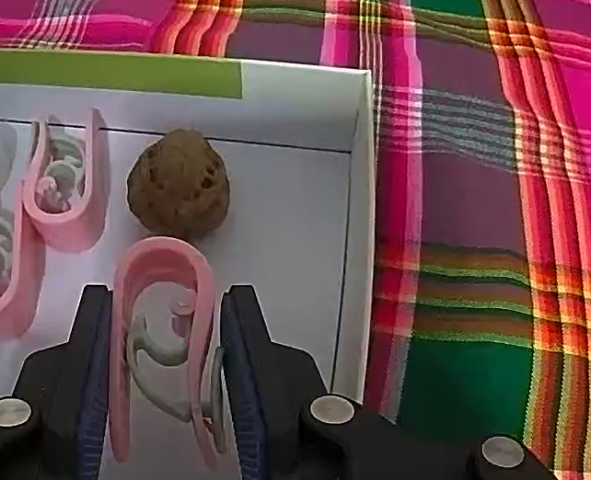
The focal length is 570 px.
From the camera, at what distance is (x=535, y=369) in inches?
5.80

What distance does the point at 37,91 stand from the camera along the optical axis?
6.58 inches

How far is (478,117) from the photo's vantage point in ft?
0.65

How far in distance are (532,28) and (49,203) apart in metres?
0.22

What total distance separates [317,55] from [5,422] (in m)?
0.18

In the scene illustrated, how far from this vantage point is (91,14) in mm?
220

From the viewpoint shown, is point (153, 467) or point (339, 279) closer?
point (153, 467)

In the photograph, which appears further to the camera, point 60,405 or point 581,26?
point 581,26

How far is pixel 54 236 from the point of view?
14.8cm

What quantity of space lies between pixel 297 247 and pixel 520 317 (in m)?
0.07

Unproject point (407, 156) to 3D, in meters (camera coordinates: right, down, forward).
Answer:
(0.038, -0.027, 0.187)

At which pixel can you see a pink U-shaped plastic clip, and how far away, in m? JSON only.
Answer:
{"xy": [167, 337], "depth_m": 0.122}

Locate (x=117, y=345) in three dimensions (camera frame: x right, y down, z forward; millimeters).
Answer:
(-35, 22, 111)

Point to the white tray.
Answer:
(360, 189)

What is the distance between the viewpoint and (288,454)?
7.8 cm

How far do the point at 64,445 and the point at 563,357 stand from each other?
13.4 centimetres

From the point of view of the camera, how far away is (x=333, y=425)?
0.265ft

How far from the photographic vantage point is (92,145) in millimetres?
160

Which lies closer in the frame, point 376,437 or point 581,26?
point 376,437
